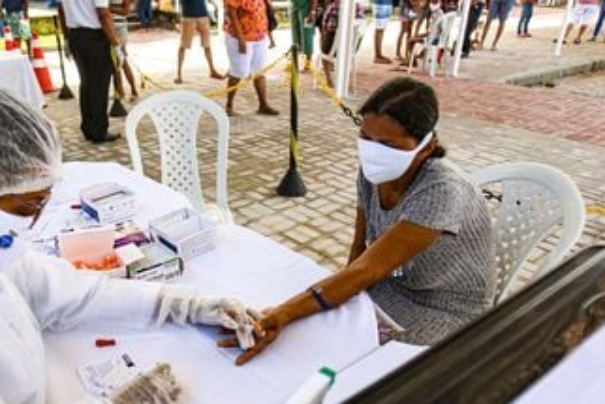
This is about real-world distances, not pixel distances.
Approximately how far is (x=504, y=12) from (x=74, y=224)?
43.4 ft

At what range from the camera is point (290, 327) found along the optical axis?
1.61 meters

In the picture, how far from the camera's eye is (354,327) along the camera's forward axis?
163 cm

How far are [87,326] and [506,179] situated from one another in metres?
1.99

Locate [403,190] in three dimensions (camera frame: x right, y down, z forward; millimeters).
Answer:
(390, -31, 2193)

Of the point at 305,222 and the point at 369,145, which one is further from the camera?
the point at 305,222

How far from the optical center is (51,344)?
4.95 ft

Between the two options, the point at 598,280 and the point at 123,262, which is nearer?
the point at 598,280

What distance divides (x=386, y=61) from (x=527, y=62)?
2895 millimetres

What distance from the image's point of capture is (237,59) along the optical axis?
7274 millimetres

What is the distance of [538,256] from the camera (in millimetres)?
4177

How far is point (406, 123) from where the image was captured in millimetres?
1978

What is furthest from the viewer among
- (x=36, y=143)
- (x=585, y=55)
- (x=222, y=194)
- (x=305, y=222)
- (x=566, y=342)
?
(x=585, y=55)

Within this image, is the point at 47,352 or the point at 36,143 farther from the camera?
the point at 47,352

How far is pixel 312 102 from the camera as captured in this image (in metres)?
8.39

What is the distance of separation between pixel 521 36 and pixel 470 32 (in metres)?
4.34

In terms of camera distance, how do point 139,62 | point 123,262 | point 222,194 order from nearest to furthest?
point 123,262 < point 222,194 < point 139,62

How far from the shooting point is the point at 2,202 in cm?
124

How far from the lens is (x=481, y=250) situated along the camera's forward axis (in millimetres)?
2103

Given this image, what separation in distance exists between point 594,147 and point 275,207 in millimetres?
4282

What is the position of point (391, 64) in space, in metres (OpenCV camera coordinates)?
(1.68, -2.66, 11.14)

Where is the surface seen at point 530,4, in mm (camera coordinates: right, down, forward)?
(5808, -5021, 15435)

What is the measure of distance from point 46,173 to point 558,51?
13555 millimetres
